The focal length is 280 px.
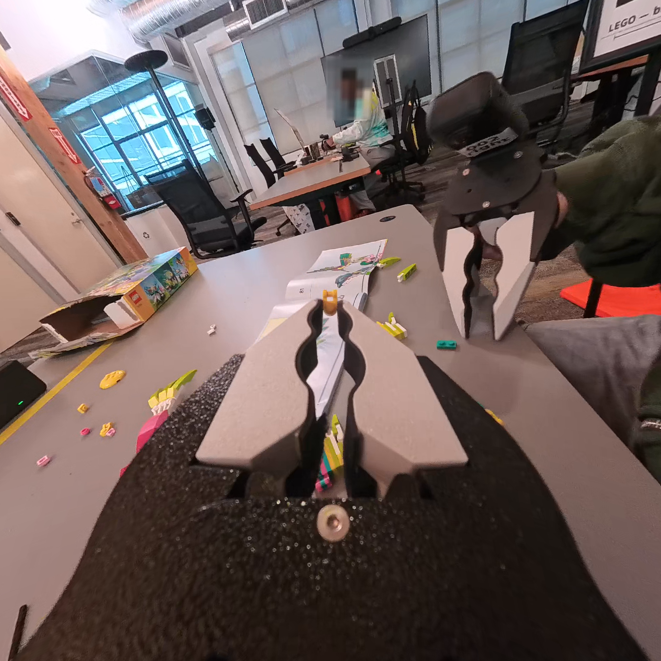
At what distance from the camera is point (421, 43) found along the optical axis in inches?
170.33

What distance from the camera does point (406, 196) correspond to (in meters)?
3.03

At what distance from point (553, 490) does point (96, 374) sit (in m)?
0.52

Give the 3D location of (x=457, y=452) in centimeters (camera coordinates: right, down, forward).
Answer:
(3.0, 2.9, 6.6)

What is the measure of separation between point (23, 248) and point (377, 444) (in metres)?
4.98

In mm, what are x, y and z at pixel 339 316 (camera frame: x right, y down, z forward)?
(4, -6, 124)

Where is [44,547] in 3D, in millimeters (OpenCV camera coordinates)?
(-210, 159, 204)

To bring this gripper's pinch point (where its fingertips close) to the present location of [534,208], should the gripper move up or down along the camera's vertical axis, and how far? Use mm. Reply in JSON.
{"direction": "up", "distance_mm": 80}

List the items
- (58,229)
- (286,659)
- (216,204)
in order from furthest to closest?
(58,229) > (216,204) > (286,659)

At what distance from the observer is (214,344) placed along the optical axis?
1.237 feet

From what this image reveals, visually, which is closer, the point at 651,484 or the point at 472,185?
the point at 651,484

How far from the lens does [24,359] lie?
8.543ft

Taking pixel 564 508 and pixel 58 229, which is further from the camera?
pixel 58 229

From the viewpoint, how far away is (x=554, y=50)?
75.22 inches

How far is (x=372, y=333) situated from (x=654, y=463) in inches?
7.16

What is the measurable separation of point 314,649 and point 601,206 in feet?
1.21

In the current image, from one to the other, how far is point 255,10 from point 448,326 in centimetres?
697.1

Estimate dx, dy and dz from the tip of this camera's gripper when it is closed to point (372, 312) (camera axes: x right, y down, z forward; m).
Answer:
(0.049, -0.006, 0.177)

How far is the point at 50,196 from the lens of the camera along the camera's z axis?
3754mm

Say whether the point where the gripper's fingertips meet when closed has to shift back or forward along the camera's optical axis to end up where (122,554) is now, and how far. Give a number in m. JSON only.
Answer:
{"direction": "back", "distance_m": 0.103}

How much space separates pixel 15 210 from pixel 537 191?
204.73 inches

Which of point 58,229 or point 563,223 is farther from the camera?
point 58,229

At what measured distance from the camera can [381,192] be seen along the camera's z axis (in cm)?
322.6

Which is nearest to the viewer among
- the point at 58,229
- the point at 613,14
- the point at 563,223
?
the point at 563,223

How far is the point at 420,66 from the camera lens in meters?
4.48

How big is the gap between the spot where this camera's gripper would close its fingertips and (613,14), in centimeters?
96.3

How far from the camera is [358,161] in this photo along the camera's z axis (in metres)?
1.92
